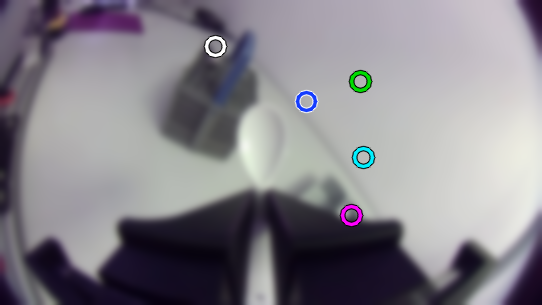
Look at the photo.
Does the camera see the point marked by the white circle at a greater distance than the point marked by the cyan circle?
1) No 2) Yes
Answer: 2
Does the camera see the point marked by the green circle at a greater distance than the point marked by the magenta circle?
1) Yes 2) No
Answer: 1
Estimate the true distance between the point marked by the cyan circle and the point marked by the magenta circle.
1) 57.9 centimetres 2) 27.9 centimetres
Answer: 2
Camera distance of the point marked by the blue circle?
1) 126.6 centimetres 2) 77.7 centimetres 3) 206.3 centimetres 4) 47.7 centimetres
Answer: 2
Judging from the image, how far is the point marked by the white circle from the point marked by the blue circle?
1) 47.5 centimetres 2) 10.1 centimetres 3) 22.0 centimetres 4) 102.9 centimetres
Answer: 1
